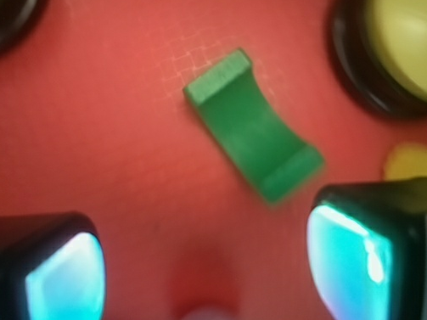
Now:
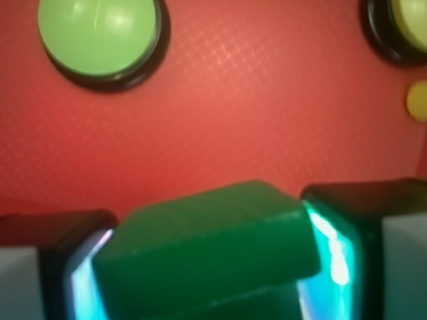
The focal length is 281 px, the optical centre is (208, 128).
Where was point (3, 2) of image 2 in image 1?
out of view
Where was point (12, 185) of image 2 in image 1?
out of view
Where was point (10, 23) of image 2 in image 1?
out of view
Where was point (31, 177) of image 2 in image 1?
out of view
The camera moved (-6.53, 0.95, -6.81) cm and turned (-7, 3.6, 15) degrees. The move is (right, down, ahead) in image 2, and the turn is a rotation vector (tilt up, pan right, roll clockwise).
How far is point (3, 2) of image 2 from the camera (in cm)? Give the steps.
In image 1: out of view, so can't triangulate
Estimated depth ≈ 20.1 cm
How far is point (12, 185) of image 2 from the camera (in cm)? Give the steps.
In image 1: out of view, so can't triangulate
Estimated depth ≈ 21.0 cm
